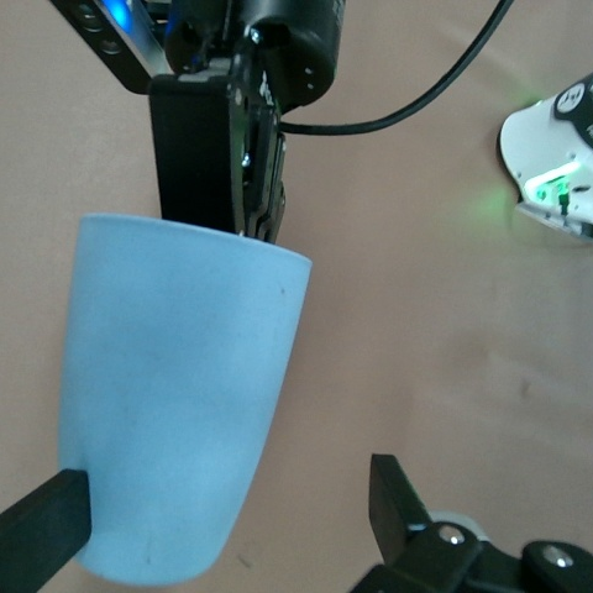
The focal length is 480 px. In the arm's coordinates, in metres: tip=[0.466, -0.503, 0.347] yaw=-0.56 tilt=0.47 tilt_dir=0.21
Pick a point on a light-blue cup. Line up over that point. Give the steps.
Light-blue cup: at (184, 311)
Where the gripper would land: (228, 482)
Error right in the image ≈ -0.024 m
Error up in the image ≈ 0.050 m
Image right, in the arm's axes = (cos(yaw), sin(yaw)) = (cos(-0.56), sin(-0.56)) = (0.847, -0.531)
Image up, in the arm's axes = (-sin(yaw), cos(yaw)) = (0.531, 0.847)
Move = error right · image right + error up · image up = -0.024 · (0.847, -0.531) + 0.050 · (0.531, 0.847) = (0.006, 0.055) m
New position = tip + move = (0.466, -0.503) + (0.006, 0.055) = (0.472, -0.448) m
Length of the move = √(0.006² + 0.055²) = 0.055 m
Already lined up (within 0.02 m)? 0.055 ≥ 0.02, so no
